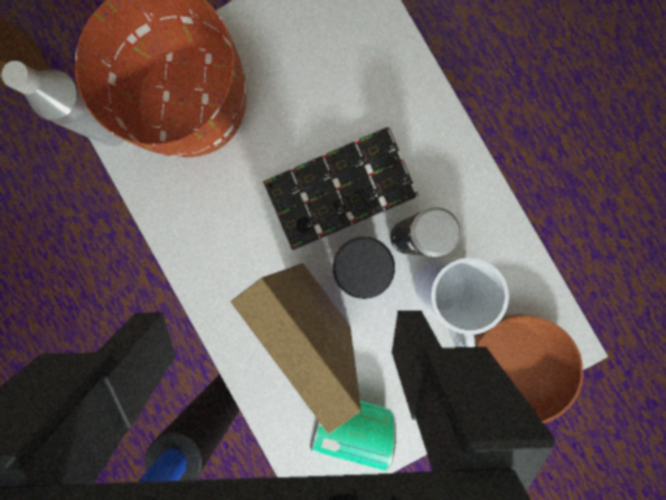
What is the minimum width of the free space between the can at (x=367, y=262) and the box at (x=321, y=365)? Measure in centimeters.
Approximately 3.2 centimeters.

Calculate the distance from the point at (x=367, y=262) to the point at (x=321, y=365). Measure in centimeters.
Approximately 13.8 centimeters.

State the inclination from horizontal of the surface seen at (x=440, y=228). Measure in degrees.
Approximately 0 deg.

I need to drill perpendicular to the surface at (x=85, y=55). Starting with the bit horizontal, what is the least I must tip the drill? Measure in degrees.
Approximately 1 deg.

